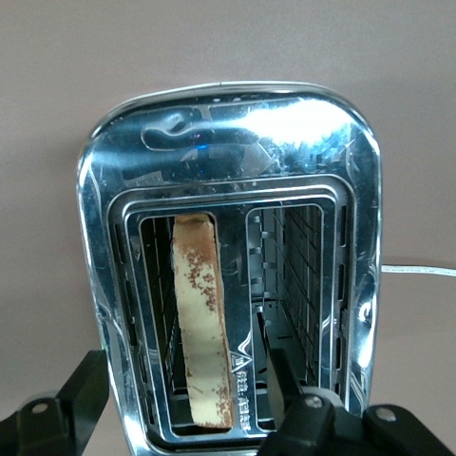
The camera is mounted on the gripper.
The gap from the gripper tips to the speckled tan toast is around 2 cm.
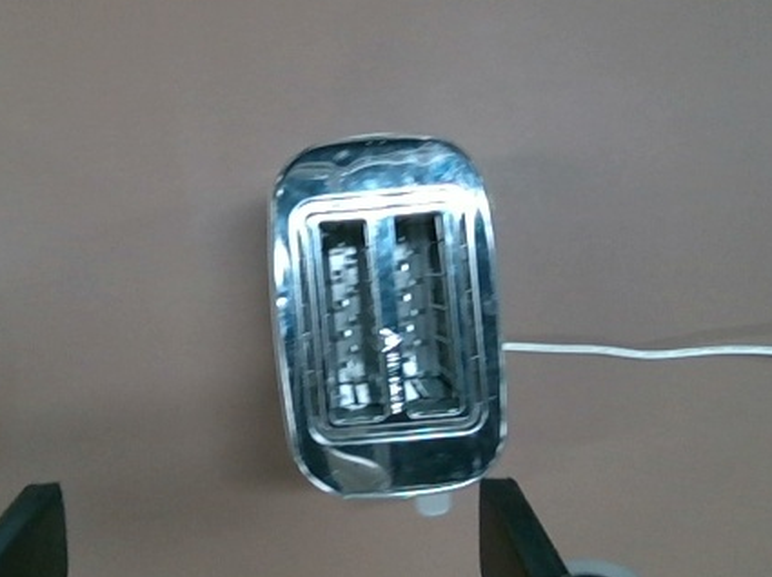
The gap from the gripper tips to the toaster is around 33 cm.
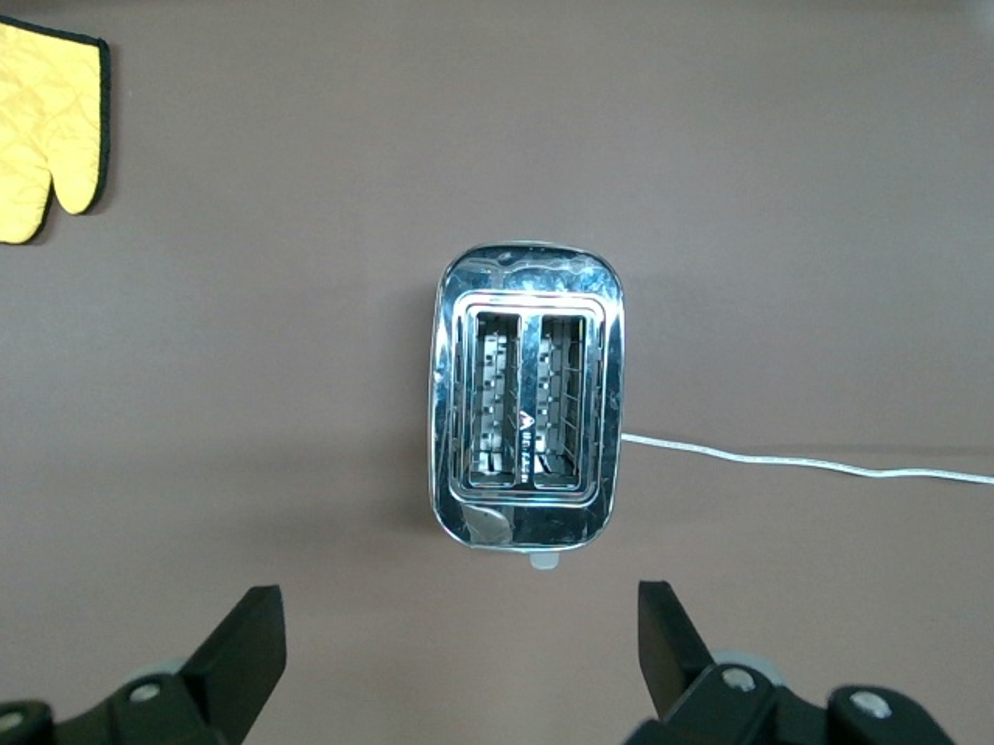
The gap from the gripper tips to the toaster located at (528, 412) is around 32 cm.
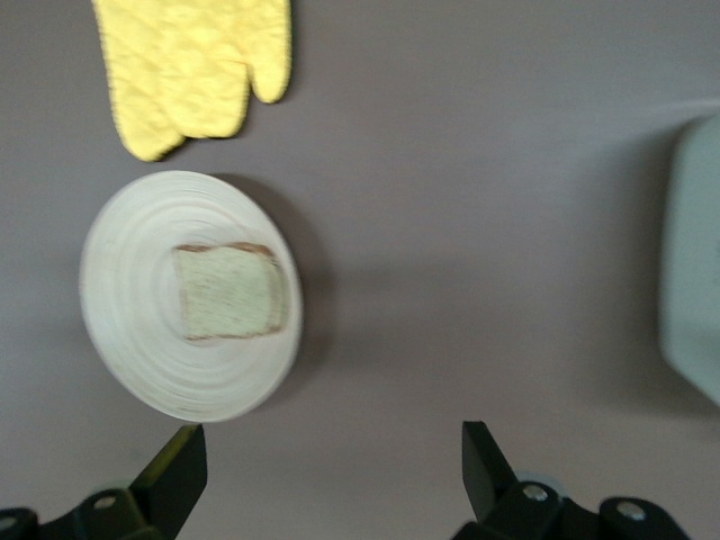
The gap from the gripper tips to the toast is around 38 cm.
